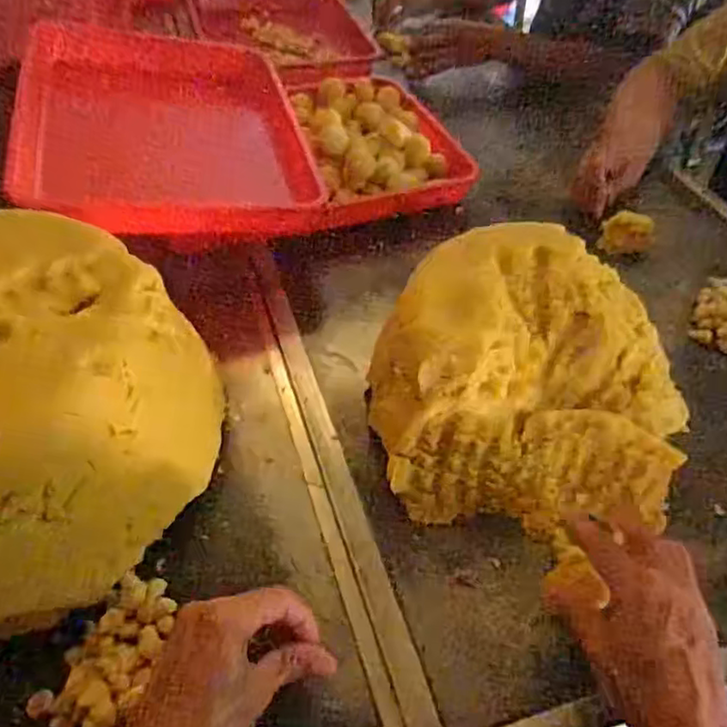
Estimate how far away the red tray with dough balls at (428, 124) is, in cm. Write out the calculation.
Edges: (324, 207), (478, 179)
True size ≈ 20.8 cm
Size in the image = √((478 - 324)² + (207 - 179)²) = 157 px
Focal length ≈ 670 px
Distance = focal length × true size / size in the image = 670 × 20.8 / 157 = 88.8 cm
